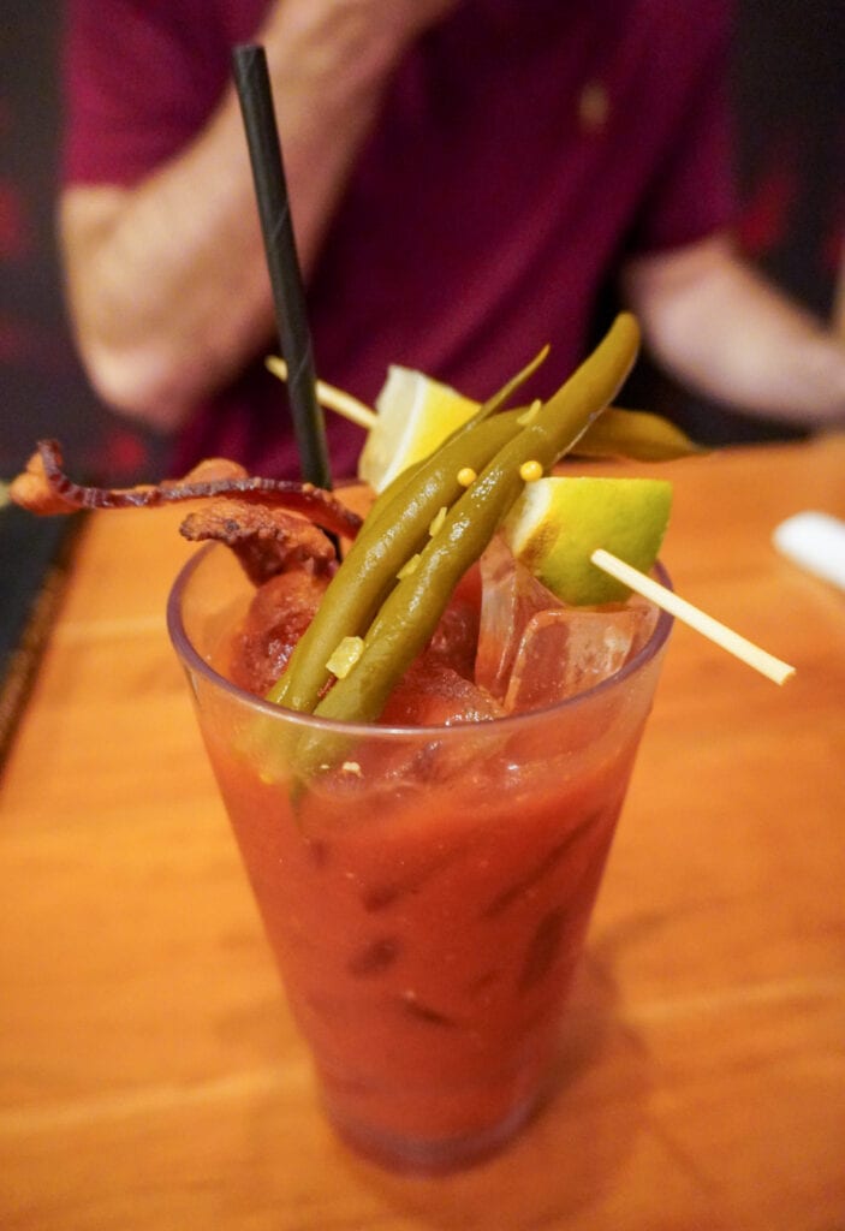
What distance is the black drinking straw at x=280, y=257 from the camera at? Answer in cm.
about 24.6cm
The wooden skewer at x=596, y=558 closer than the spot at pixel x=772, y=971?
yep
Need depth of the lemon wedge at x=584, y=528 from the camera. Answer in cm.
about 23.8cm
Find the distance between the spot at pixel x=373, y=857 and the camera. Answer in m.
about 0.229m
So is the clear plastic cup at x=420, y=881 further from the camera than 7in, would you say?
yep
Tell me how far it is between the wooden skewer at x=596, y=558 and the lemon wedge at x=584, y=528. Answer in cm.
about 0.6cm
